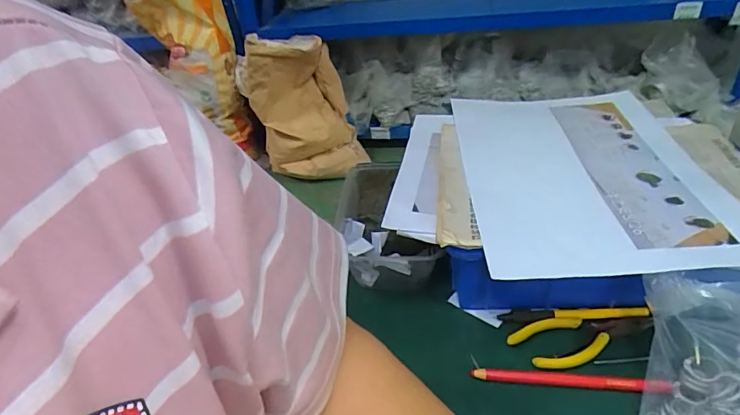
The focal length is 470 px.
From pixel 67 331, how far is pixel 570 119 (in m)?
0.527

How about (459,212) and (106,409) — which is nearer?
(106,409)

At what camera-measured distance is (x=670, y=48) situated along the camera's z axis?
5.591 feet

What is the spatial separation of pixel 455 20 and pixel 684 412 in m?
2.025

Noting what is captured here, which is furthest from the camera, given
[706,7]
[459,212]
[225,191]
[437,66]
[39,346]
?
[437,66]

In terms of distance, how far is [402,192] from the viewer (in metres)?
0.438

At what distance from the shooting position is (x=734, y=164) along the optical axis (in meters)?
0.428

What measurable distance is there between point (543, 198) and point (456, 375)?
0.172 meters

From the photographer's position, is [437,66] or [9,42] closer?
[9,42]

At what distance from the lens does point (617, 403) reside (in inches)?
14.07

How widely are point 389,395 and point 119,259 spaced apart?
171 millimetres

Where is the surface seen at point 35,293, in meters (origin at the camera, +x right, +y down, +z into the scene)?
(-0.088, 0.023, 0.124)

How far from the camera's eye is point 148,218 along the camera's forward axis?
5.93 inches

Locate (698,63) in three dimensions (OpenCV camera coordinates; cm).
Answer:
(119.5, -52.5, 172.0)

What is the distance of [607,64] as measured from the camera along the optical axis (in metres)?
1.945

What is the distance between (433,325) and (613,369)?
5.97 inches

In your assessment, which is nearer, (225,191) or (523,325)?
(225,191)

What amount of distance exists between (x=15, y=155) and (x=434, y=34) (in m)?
2.210

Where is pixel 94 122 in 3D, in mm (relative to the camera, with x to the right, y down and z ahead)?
(-82, -25, 140)

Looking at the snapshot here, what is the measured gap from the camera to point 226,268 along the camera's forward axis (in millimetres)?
165

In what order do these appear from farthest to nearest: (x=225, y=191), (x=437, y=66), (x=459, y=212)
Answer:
(x=437, y=66) > (x=459, y=212) > (x=225, y=191)

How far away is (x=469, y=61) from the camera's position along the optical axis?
219.9cm

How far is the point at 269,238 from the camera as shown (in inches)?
7.75
